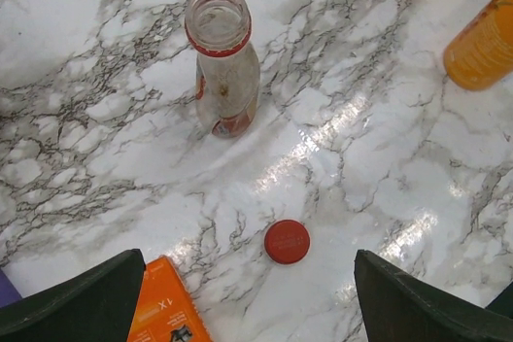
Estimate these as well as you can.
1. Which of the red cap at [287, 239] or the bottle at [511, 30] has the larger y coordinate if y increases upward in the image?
the bottle
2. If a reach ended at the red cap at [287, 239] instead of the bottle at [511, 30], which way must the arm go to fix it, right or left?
right
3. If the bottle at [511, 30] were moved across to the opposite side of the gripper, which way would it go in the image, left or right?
left
